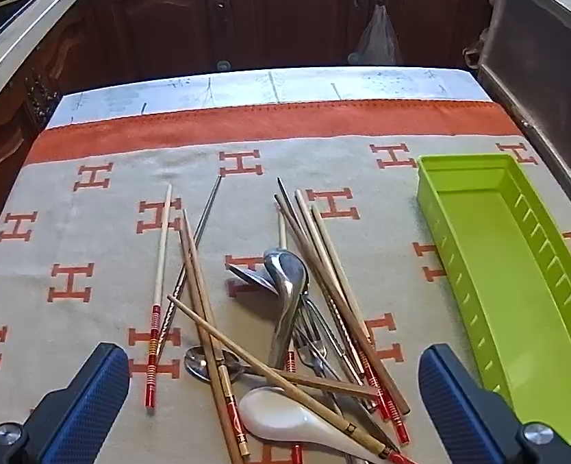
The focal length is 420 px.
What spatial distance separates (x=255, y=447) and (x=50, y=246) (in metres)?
0.29

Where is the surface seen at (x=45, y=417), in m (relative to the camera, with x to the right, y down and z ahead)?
(-0.054, 0.042, 0.077)

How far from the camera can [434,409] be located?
0.334 ft

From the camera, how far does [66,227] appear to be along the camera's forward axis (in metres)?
0.41

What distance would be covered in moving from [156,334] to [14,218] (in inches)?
9.64

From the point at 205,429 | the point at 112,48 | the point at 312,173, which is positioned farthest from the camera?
the point at 112,48

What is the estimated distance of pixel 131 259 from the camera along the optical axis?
38.0 cm

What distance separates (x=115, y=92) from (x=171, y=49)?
520mm

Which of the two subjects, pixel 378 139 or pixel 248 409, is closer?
pixel 248 409

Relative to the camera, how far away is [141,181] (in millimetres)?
447

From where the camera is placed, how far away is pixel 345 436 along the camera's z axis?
265mm

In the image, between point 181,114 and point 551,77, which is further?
point 551,77

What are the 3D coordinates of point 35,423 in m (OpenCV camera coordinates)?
(-0.055, 0.043, 0.075)

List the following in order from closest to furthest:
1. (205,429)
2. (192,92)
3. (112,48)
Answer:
(205,429), (192,92), (112,48)

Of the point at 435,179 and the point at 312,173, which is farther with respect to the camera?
the point at 312,173

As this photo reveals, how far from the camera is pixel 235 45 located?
1046 mm

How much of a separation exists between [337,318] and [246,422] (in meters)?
0.11

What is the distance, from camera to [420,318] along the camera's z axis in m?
0.34

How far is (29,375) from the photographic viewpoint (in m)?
0.30

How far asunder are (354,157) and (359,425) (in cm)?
29.5

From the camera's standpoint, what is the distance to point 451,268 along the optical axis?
0.35 m

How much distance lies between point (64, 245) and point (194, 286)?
0.16 m

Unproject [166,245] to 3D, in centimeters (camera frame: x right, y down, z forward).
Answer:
(-11.3, 1.3, 39.0)
